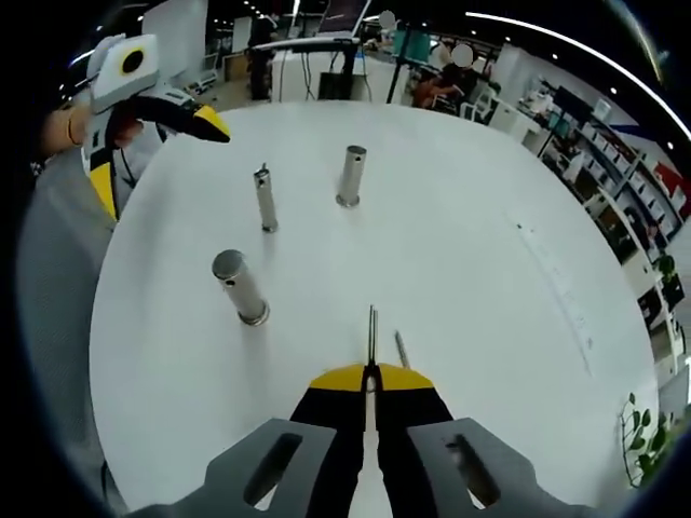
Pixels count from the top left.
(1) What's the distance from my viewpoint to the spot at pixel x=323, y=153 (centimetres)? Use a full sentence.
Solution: The distance between the camera and the spot at pixel x=323, y=153 comes out to 30.2 centimeters.
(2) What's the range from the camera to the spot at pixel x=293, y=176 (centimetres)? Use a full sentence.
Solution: Along the camera's viewing axis, the spot at pixel x=293, y=176 is 26.2 centimeters out.
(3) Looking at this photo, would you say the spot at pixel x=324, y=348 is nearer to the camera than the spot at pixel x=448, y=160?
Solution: Yes
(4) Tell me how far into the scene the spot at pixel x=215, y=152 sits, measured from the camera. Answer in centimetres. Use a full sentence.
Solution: The spot at pixel x=215, y=152 appears at a camera distance of 27.8 centimeters.
